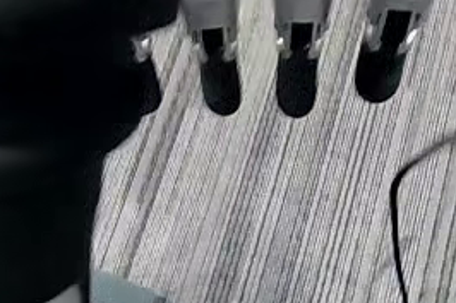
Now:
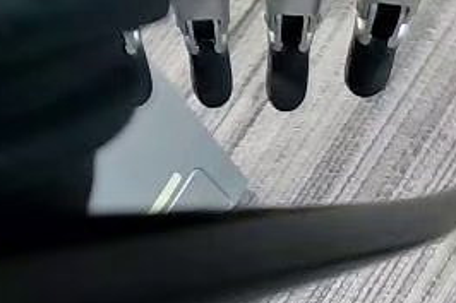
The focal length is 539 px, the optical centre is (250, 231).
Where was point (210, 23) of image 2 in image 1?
on the gripper
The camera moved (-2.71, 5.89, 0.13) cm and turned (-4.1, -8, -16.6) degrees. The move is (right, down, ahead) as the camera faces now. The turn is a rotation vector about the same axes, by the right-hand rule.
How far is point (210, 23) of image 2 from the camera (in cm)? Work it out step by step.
Same point in image 1: it moves with the camera, so can't triangulate
Estimated depth ≈ 12.4 cm
